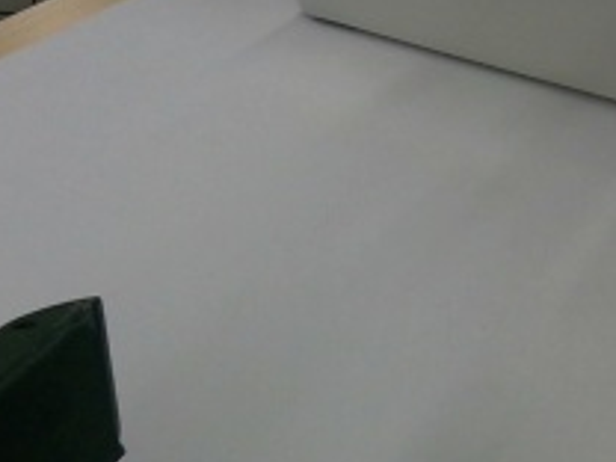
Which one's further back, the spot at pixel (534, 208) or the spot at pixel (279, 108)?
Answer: The spot at pixel (279, 108).
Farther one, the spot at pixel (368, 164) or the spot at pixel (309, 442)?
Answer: The spot at pixel (368, 164).
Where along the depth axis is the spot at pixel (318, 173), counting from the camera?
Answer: 30 cm.
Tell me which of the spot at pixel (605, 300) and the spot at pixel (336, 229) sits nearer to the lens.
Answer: The spot at pixel (605, 300).
